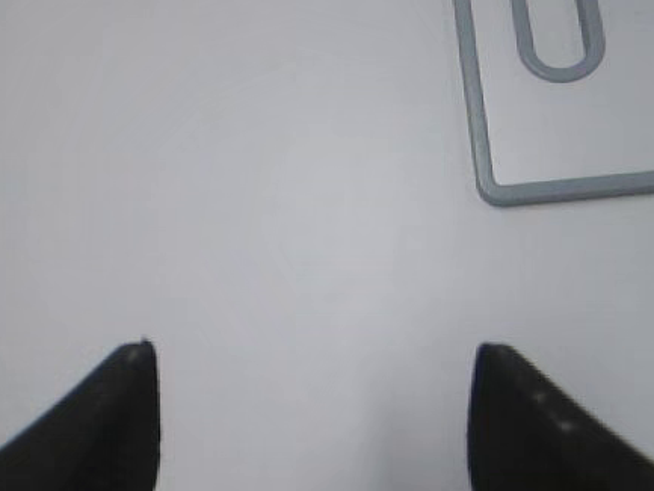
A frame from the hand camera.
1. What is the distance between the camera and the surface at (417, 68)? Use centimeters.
37.2
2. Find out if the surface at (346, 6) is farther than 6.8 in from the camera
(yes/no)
yes
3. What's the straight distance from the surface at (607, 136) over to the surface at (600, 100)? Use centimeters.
1.8
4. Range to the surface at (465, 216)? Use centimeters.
35.6
